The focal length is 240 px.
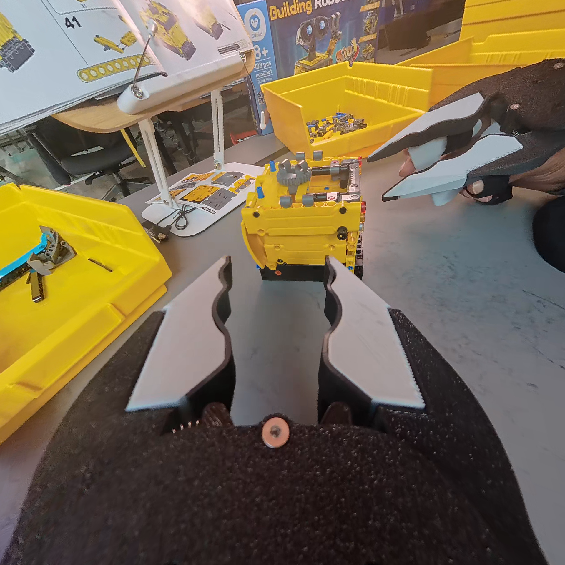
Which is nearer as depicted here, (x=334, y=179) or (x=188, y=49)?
(x=334, y=179)

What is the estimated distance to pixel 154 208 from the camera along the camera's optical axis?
0.427m

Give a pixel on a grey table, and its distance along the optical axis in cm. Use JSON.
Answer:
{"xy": [443, 305], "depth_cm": 20.7}

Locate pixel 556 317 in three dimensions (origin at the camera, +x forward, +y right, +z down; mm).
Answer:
(184, 212, 27)

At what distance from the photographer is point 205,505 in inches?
1.66

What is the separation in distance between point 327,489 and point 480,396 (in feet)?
0.564

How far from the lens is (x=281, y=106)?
438 millimetres

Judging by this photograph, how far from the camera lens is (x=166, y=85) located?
259mm

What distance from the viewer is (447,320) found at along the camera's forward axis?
0.197 meters

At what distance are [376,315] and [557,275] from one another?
0.236 metres

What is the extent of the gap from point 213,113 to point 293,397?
0.449 meters

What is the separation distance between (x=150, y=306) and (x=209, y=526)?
0.866ft

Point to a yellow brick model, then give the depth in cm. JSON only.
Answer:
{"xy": [301, 224], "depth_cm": 18.2}

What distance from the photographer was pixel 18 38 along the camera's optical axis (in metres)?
0.190

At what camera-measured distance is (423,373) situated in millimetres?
70

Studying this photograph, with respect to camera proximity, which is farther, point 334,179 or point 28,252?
point 28,252

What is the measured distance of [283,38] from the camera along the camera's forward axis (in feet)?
1.640

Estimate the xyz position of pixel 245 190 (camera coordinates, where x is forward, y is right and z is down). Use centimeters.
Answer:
(41.4, -6.5, -16.1)

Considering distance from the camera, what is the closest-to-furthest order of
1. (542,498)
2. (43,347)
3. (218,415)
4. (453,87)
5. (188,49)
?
(218,415) < (542,498) < (43,347) < (188,49) < (453,87)
